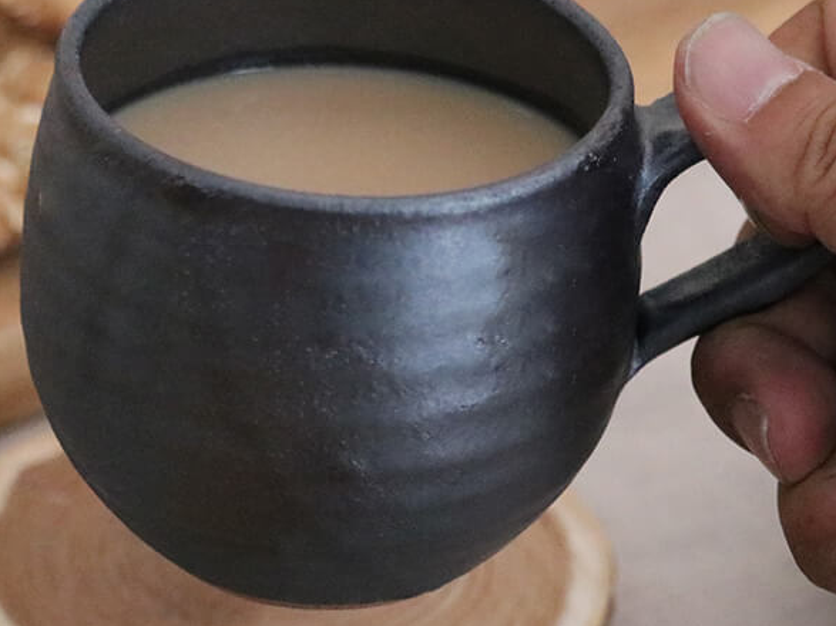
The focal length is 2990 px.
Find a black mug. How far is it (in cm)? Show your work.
Location: (346, 302)
Opposite edges: (27, 330), (819, 251)
Size in pixels = √((819 − 27)² + (330 − 251)²) = 796 px
Actual size ≈ 10.7 cm
Distance from the camera = focal length × actual size / size in pixels = 2990 × 10.7 / 796 = 40.2 cm
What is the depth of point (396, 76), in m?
0.448
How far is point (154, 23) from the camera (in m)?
0.427
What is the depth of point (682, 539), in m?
0.547
